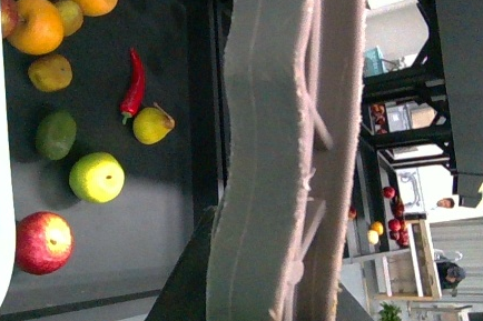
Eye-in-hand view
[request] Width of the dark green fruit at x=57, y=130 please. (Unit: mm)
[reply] 50 mm
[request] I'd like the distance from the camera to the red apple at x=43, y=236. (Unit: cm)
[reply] 55.7 cm
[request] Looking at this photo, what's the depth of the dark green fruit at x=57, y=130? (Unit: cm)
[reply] 62.4 cm
